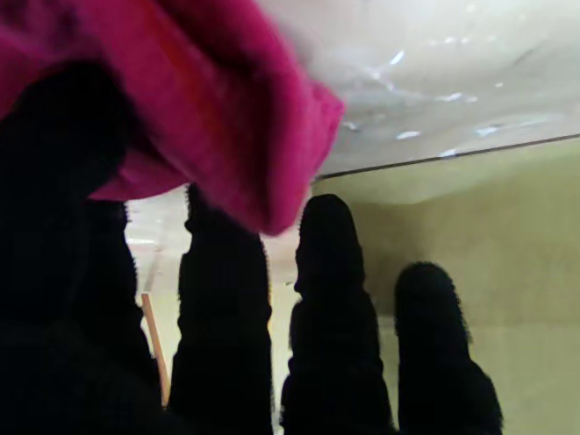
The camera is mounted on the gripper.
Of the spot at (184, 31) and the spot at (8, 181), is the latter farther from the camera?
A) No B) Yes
A)
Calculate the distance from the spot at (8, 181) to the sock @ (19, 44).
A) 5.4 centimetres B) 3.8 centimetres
B)
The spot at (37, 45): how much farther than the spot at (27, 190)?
2.1 centimetres
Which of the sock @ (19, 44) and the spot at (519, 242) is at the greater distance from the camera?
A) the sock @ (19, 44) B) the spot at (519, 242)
B)
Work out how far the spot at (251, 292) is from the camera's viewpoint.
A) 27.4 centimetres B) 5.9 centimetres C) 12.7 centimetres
C)
